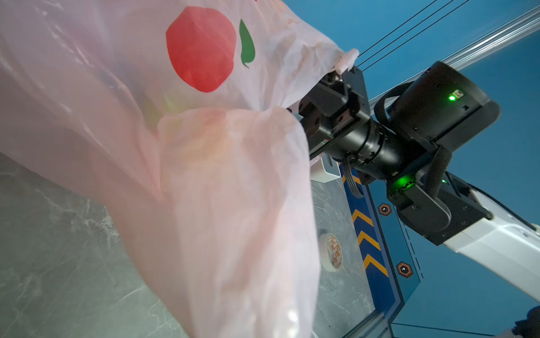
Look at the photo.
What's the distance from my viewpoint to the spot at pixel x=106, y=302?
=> 8.0 inches.
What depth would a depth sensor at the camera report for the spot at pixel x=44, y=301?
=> 6.9 inches.
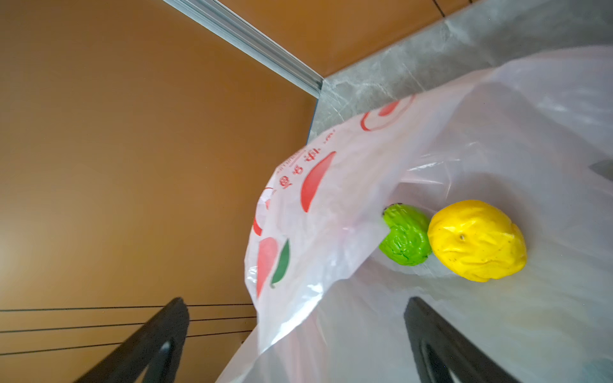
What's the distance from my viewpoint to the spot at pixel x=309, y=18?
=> 17.3 inches.
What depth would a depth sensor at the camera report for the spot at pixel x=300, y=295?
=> 5.9 inches.
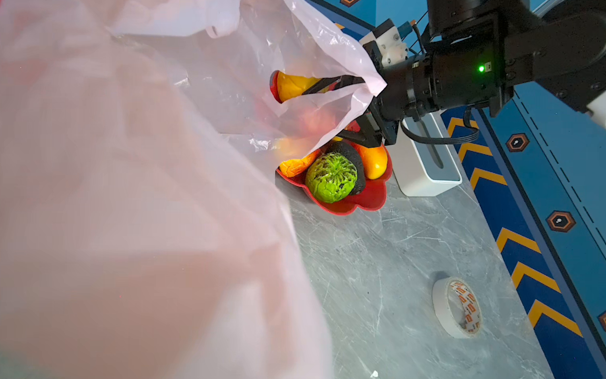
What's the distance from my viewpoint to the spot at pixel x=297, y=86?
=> 15.6 inches.
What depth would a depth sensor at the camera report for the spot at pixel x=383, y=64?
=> 14.0 inches.
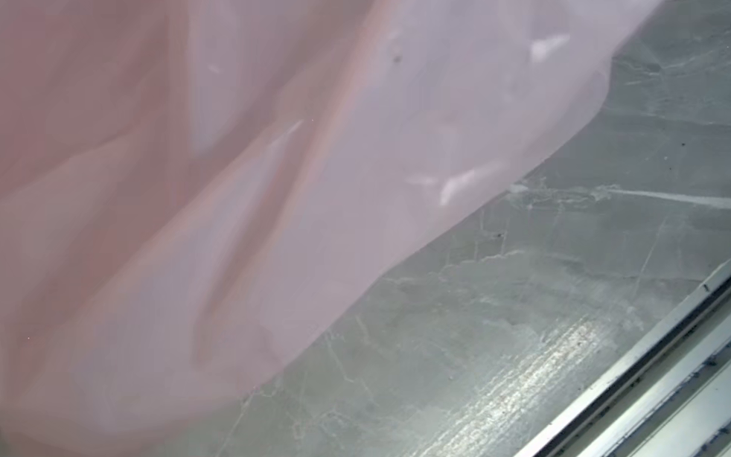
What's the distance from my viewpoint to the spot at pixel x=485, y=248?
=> 14.7 inches.
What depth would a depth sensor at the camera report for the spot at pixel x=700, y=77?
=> 17.0 inches.
